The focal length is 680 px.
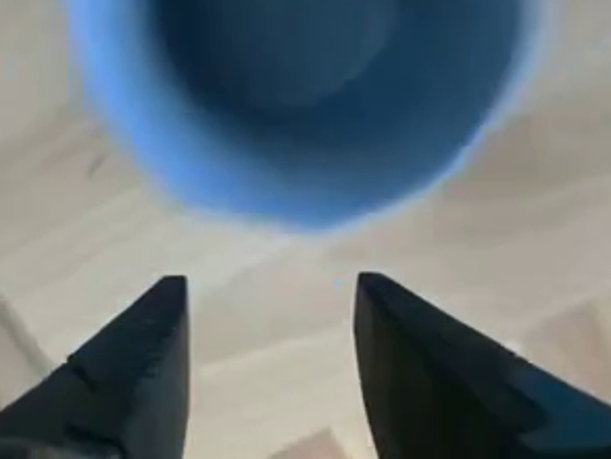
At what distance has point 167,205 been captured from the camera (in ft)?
0.773

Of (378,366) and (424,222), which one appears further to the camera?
(424,222)

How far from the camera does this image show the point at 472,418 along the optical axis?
0.071m

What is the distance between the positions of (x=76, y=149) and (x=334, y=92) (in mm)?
91

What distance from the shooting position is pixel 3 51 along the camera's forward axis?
0.216m

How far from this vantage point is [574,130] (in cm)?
23.4

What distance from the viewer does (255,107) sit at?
222mm

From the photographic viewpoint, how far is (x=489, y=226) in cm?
24.3

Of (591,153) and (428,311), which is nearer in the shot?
(428,311)

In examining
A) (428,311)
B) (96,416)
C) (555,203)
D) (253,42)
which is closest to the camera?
(96,416)

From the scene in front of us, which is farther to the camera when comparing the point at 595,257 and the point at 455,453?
the point at 595,257

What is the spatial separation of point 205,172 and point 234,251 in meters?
0.100

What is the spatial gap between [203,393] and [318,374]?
0.144 feet

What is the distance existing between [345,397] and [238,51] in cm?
13.3

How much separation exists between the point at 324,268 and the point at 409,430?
0.521 feet

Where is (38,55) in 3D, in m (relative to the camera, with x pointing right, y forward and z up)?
(-0.090, 0.217, 0.059)

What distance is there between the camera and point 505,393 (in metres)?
0.072

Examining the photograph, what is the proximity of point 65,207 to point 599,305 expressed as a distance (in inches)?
8.75

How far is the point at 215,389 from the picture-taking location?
0.849 feet

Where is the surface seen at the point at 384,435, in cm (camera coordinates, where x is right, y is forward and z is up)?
(1.0, 9.6, -2.8)

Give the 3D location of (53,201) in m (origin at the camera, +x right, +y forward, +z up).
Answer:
(-0.090, 0.234, 0.010)

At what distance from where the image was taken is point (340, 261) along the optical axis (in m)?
0.245

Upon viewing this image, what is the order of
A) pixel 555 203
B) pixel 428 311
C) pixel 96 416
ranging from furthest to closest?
1. pixel 555 203
2. pixel 428 311
3. pixel 96 416
